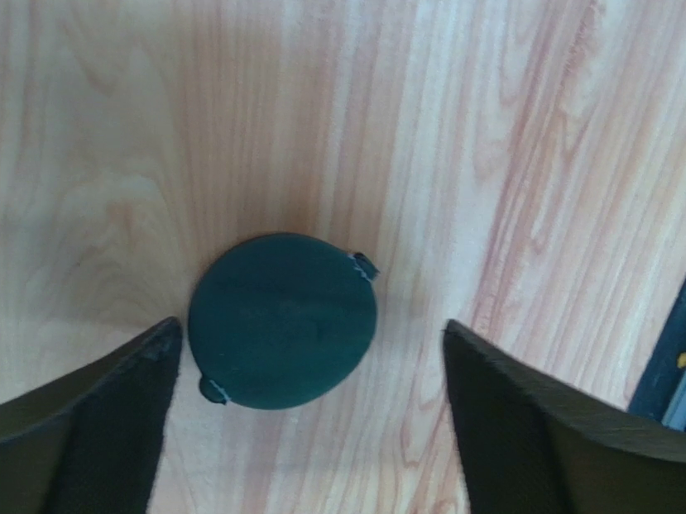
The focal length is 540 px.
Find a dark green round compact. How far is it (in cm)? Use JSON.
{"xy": [281, 320], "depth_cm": 14.2}
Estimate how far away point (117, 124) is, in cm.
12.9
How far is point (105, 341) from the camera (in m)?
0.151
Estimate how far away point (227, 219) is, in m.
0.142
